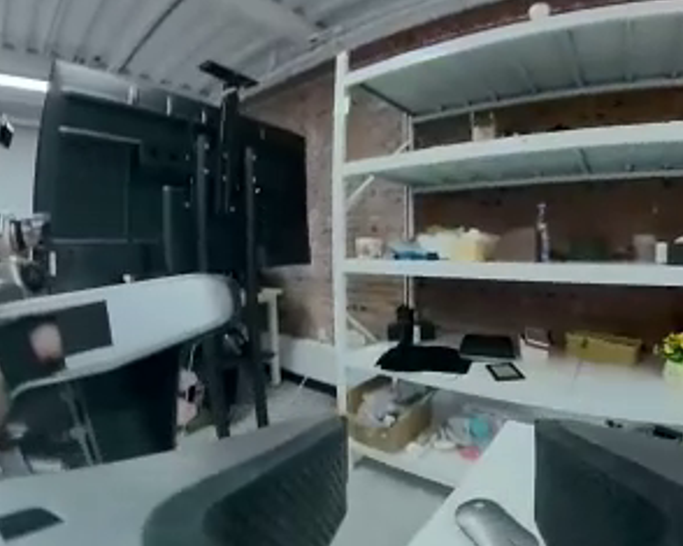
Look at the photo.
In this image, the depth of the mouse @ (498, 533) is roughly 0.4m.
In this image, the depth of the point at (326, 200) is roughly 2.6m.
Comparing how far the point at (489, 310) and the point at (653, 91) are from the camera, the farther is the point at (489, 310).
The point at (298, 289) appears at a camera distance of 2.9m.
The estimated depth of the point at (326, 124) from the camera is 2.5m.
A straight line from the point at (653, 91) to the point at (477, 470) would be 1.8m long.
The distance from the camera to the point at (477, 470) is 0.5m.
